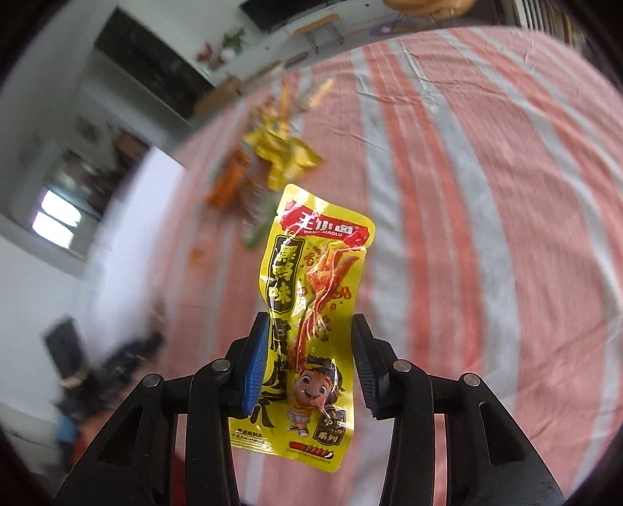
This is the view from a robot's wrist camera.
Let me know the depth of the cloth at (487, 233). 13.6 centimetres.
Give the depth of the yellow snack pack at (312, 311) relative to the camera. Its depth is about 11.6 centimetres.
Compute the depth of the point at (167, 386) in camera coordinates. Looks like 6.5 centimetres.
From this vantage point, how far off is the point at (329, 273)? About 12.0 centimetres.
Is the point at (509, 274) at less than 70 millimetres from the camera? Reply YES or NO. NO.
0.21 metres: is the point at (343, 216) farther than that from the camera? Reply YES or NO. NO.
